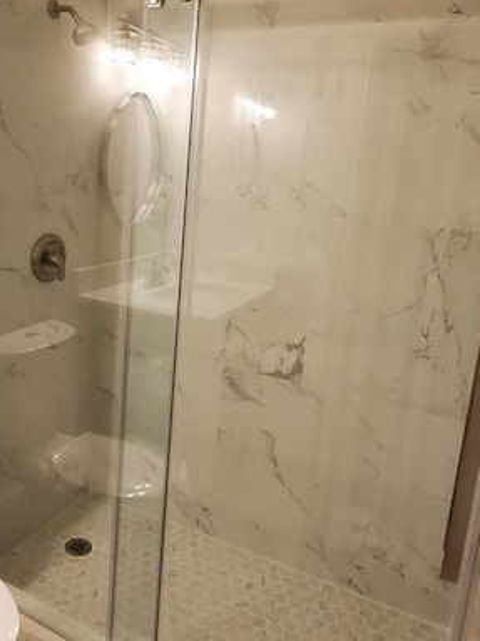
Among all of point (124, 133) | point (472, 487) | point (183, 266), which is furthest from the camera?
point (124, 133)

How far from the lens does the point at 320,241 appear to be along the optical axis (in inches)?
74.0

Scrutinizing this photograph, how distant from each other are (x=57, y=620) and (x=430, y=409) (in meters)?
1.29

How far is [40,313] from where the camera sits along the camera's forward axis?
190cm

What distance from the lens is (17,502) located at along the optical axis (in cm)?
196

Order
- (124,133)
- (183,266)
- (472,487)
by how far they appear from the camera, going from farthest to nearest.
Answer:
(124,133)
(183,266)
(472,487)

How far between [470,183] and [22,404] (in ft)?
5.12

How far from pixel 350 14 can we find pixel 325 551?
5.68 feet

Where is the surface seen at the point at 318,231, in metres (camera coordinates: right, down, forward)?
(0.24, -0.29, 1.87)

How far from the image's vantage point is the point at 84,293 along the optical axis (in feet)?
6.57

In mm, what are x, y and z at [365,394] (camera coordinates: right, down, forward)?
(388, 227, 1937)

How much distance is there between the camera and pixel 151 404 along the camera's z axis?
5.91 feet

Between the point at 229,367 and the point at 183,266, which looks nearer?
the point at 183,266

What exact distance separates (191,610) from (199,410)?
2.10 feet

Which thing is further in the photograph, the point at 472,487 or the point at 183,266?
the point at 183,266

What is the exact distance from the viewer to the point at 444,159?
1706 millimetres

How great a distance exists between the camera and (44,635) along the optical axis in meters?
1.64

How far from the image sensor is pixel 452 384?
72.5 inches

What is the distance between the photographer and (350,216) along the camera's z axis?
72.1 inches

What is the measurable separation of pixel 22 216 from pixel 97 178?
0.33 meters

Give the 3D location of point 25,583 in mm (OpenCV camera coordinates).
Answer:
(-710, 849, 1857)

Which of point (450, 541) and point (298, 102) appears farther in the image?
point (298, 102)

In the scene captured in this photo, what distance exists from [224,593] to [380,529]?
0.55 m
